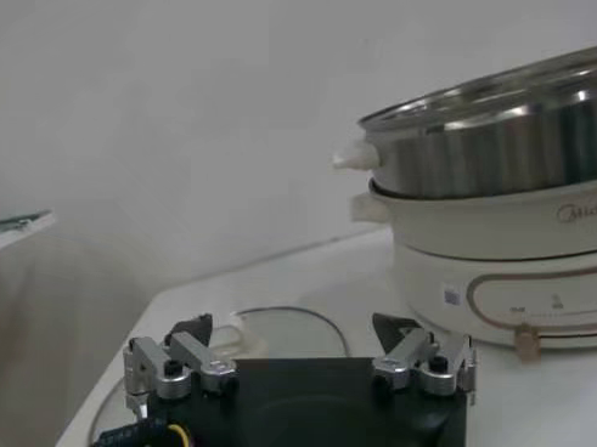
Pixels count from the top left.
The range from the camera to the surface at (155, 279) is 76.0 cm.
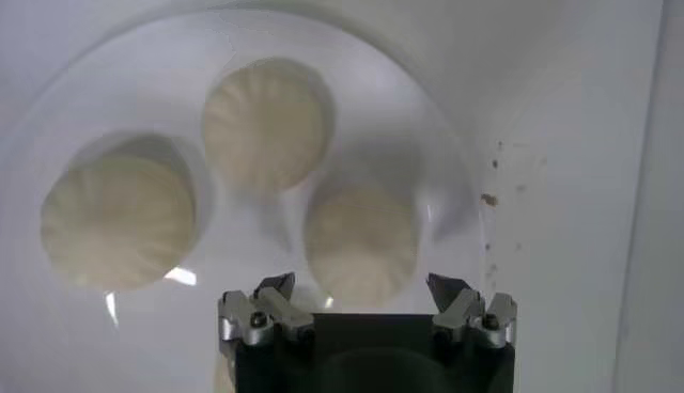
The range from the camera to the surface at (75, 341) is 22.0 cm.
